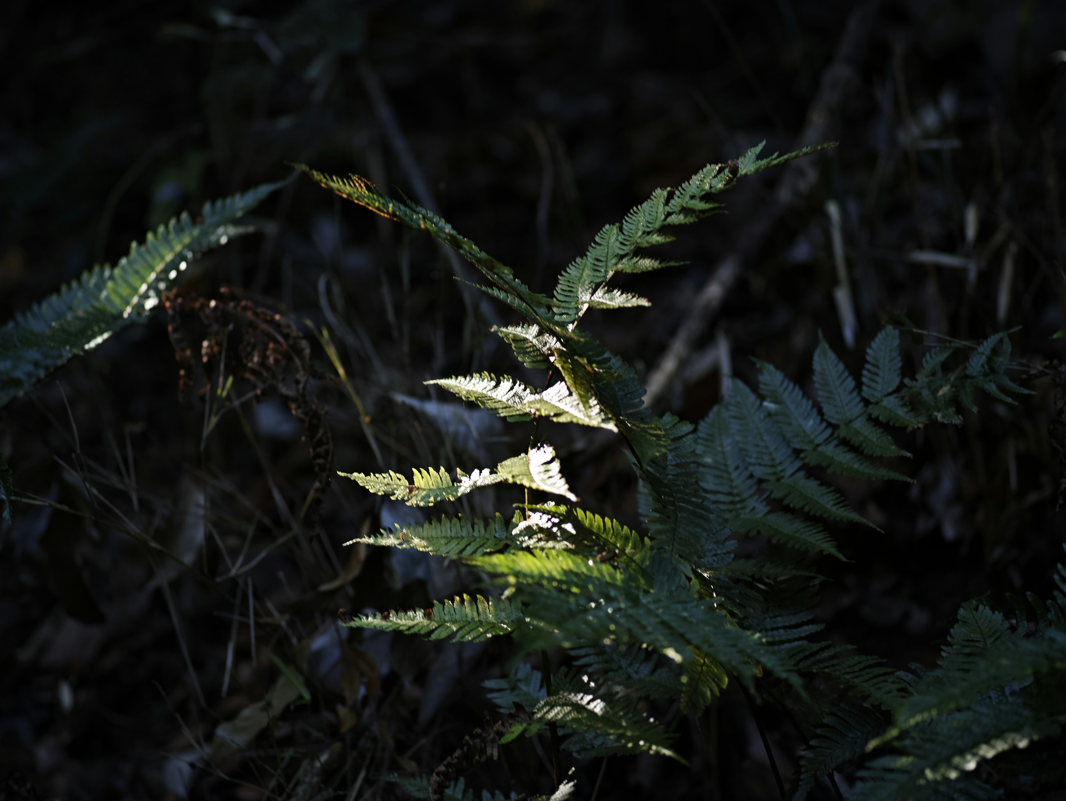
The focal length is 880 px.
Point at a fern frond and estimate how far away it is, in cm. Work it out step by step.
Pixel: (441, 235)
Endpoints: (294, 164), (548, 305)
Size in the image = sqrt((548 - 294)^2 + (305 - 164)^2) = 291 px
True size: about 16.2 cm
Distance from the camera = focal length * true size / size in the image = 880 * 16.2 / 291 = 49.0 cm
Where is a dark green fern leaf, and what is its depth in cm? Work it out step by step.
Pixel: (449, 535)
Endpoints: (346, 542), (517, 538)
Size in the image = sqrt((517 - 346)^2 + (542 - 538)^2) = 171 px
True size: about 10.3 cm
Distance from the camera = focal length * true size / size in the image = 880 * 10.3 / 171 = 53.0 cm
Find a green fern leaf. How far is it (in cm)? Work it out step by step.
Pixel: (451, 620)
Endpoints: (342, 624), (521, 615)
Size in the image = sqrt((521 - 342)^2 + (624 - 615)^2) = 179 px
True size: about 11.0 cm
Distance from the camera = focal length * true size / size in the image = 880 * 11.0 / 179 = 54.1 cm
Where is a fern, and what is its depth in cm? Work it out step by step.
Pixel: (686, 511)
Endpoints: (307, 170), (867, 746)
Size in the image = sqrt((867 - 307)^2 + (746 - 170)^2) = 803 px
True size: about 49.2 cm
Distance from the camera = focal length * true size / size in the image = 880 * 49.2 / 803 = 53.9 cm
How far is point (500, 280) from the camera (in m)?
0.50
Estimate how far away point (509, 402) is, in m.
0.52
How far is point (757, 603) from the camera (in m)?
0.58
